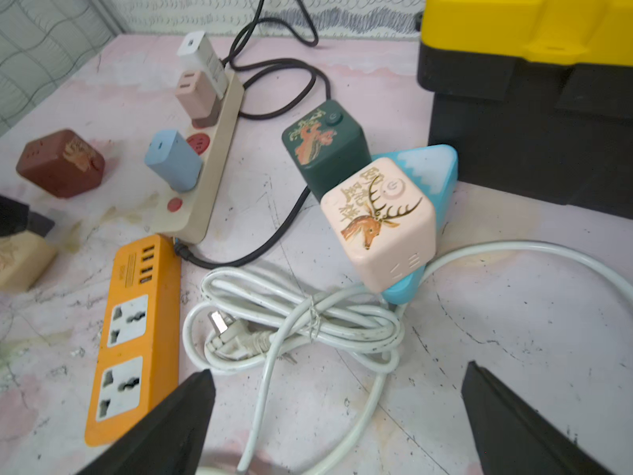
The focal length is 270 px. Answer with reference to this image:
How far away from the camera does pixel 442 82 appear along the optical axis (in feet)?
0.583

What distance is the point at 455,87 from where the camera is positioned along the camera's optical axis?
17.5 centimetres

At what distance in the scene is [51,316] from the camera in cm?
30.1

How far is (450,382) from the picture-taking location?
0.625 feet

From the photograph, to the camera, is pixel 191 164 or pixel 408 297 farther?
pixel 191 164

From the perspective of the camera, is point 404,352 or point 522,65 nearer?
point 522,65

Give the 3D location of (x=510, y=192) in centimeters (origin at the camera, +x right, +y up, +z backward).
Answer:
(18.7, 4.0, -24.2)

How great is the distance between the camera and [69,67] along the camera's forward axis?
2.011ft

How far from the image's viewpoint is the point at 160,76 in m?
0.503

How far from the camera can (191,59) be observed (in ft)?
1.023

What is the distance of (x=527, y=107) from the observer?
0.169m

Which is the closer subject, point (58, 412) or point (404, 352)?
point (404, 352)

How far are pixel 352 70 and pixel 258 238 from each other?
28.1 centimetres

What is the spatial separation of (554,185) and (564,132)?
0.194 ft

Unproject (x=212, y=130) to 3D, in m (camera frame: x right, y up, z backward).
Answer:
(-0.128, 0.124, -0.338)

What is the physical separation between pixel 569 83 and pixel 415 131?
0.174 meters

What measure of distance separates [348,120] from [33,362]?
0.366 metres

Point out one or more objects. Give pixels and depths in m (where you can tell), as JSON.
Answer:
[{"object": "pink deer cube", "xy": [383, 222], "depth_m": 0.150}, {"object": "red-brown cube", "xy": [62, 163], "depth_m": 0.347}, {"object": "coiled white cable", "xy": [288, 325]}, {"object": "white plug", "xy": [201, 58], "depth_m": 0.315}, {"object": "cream power strip", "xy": [213, 165], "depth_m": 0.327}, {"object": "green cube", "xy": [325, 139], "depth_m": 0.201}]
